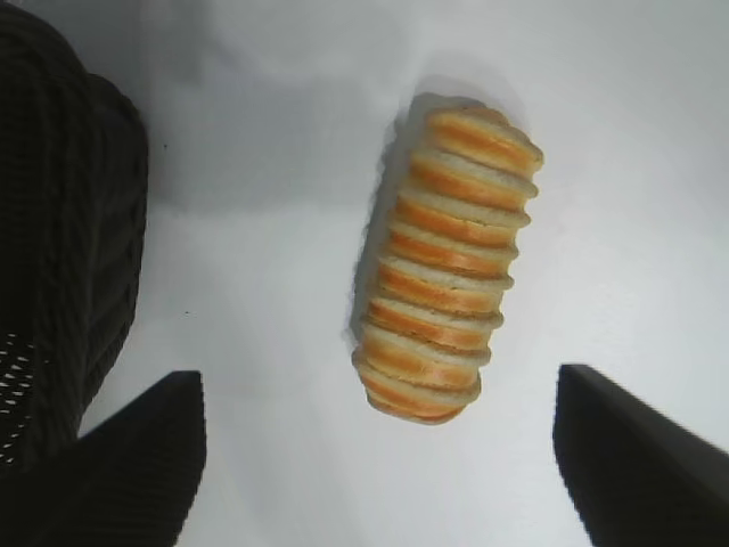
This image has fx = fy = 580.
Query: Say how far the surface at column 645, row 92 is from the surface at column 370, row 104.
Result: That's roughly 13.2 centimeters.
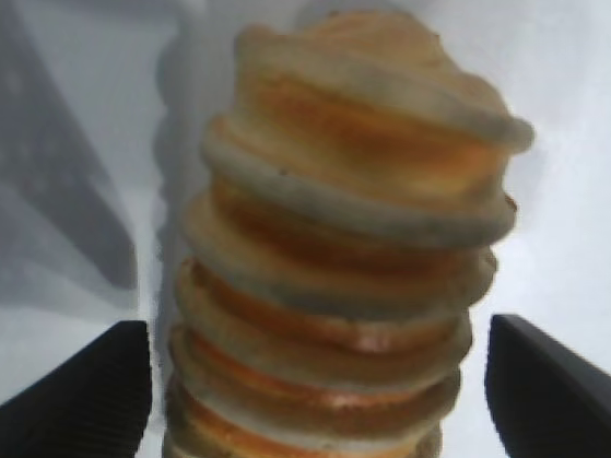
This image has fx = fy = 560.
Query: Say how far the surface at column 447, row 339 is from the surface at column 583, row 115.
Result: That's roughly 7.0 centimeters.
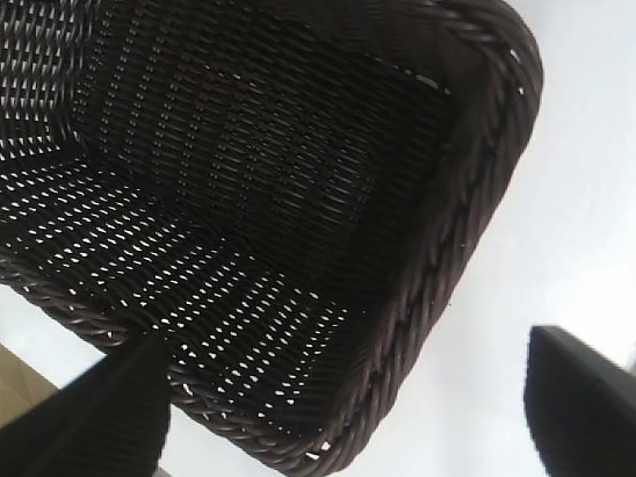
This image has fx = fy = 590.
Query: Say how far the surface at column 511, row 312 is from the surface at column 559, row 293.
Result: That's roughly 2.7 centimeters.
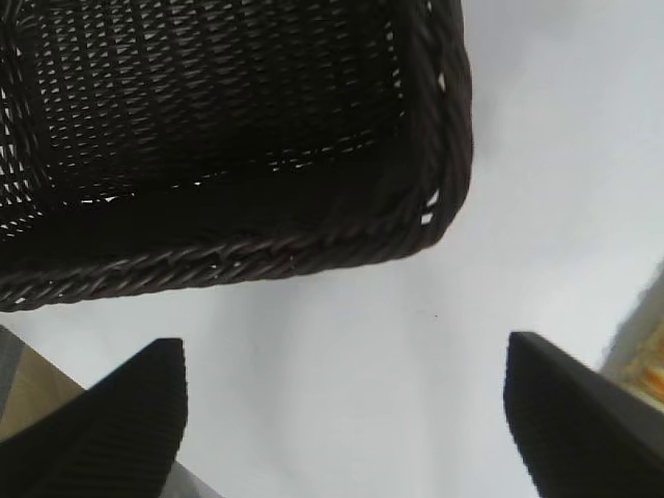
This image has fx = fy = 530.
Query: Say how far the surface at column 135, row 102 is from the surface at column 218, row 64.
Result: That's roughly 6.1 centimeters.
